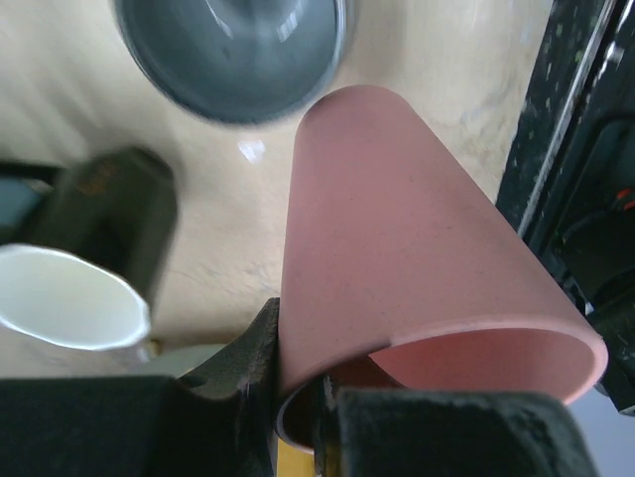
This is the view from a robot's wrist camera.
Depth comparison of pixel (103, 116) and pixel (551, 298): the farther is pixel (103, 116).
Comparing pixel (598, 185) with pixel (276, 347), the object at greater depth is pixel (598, 185).
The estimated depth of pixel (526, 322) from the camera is 7.3cm.
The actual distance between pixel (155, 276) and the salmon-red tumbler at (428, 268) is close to 17.3cm.
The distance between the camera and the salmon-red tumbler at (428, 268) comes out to 8.3cm.
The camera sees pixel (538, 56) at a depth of 23.1cm.
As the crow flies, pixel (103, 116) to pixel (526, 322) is 26.5cm.
